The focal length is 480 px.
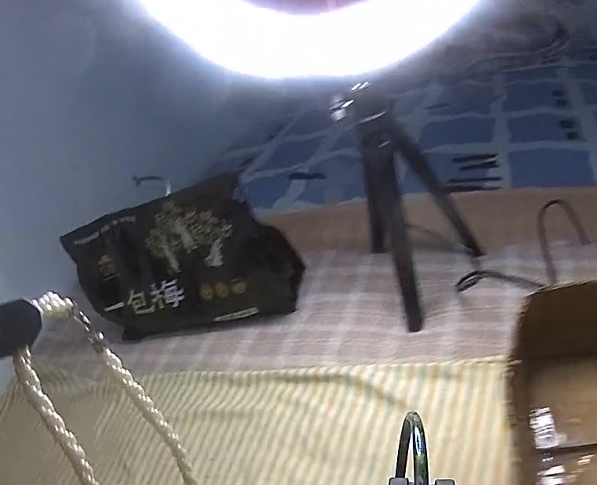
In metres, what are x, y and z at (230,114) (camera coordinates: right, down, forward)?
(-0.170, -0.310, 1.125)

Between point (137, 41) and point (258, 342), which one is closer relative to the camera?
point (258, 342)

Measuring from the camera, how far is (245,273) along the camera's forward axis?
1.463ft

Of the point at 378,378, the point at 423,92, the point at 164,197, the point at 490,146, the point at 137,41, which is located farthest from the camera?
the point at 423,92

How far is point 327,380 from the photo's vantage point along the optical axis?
36.4 centimetres

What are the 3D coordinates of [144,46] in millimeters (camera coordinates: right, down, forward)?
(-318, -399, 876)

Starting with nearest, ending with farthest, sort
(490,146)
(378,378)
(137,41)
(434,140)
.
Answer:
(378,378) < (490,146) < (434,140) < (137,41)

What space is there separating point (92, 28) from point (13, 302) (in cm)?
77.3

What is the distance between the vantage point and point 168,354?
1.586 feet

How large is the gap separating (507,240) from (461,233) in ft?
0.160

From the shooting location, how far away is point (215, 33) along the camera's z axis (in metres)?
0.341

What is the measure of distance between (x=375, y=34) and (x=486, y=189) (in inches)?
12.45

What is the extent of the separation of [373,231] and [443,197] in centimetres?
9.0

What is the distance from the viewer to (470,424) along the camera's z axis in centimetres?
28.8

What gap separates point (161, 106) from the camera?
0.925m

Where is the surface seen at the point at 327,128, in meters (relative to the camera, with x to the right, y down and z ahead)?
(0.048, -0.229, 0.945)

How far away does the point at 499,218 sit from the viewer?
1.560ft

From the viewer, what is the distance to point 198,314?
48.3cm

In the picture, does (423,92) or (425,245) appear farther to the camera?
(423,92)

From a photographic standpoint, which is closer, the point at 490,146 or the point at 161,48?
the point at 490,146

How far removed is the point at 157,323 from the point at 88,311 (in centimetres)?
19.5

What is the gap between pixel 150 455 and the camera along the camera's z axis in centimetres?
37.3
